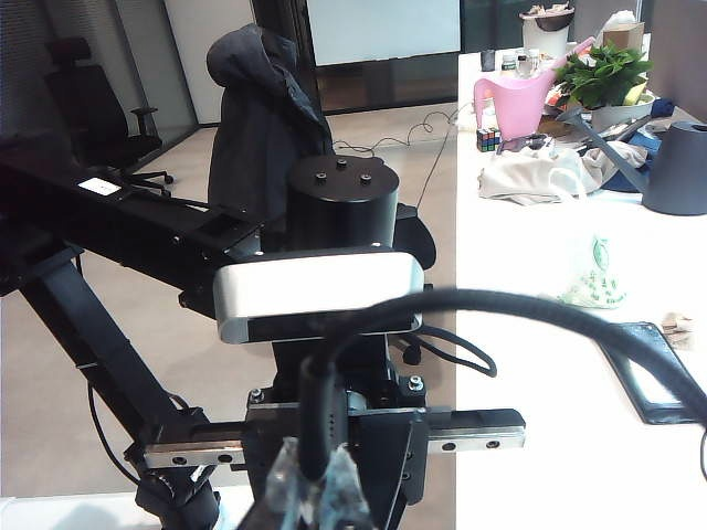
1. Report the point-to-point distance between the spot at pixel [430, 25] and the spot at pixel [440, 148]. [centimetres] Number only.
125.5
2. What is the Euclidean distance between the spot at pixel [525, 500] and the spot at pixel [582, 483]? [centimetres] Number only.
6.9
3. which one is more distant the spot at pixel [582, 483] or the spot at pixel [492, 256]
spot at pixel [492, 256]
4. The spot at pixel [505, 214] — depth? [centimetres] Number only.
116.2
